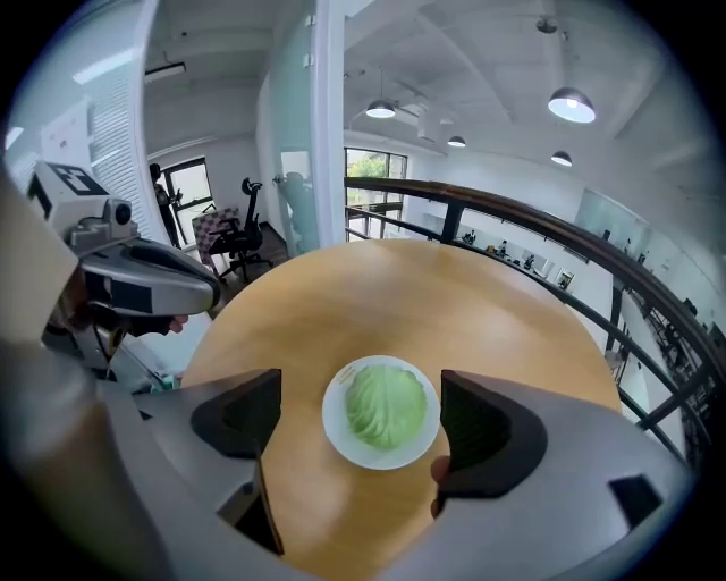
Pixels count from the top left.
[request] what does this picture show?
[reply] a fisheye view of gripper jaws over a round wooden table, with a leafy green item on a white plate, in an office-like room with another gripper device off to the left.
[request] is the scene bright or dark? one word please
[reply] bright
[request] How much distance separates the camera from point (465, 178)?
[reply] 4.79m
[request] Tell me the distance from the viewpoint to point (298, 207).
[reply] 1.28m
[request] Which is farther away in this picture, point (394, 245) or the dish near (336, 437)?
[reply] Point (394, 245)
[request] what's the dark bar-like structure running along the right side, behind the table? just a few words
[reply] a metal railing
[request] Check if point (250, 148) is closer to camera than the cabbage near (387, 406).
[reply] No
